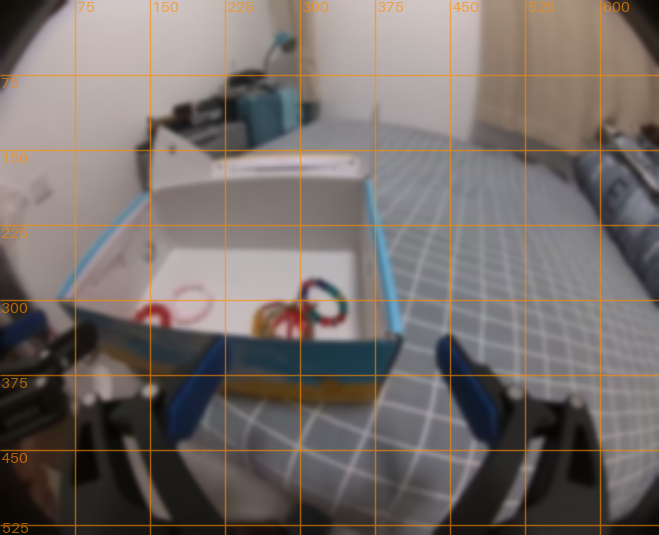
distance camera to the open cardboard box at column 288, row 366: 6.4 inches
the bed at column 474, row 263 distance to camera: 14.8 inches
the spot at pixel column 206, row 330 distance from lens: 10.6 inches
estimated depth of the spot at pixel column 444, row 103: 37.6 inches
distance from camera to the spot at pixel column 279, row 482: 6.5 inches
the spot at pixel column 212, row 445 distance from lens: 7.8 inches
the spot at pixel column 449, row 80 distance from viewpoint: 34.2 inches
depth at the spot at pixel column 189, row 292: 12.3 inches
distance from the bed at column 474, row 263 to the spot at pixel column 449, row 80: 41.4 inches
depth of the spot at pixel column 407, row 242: 16.4 inches
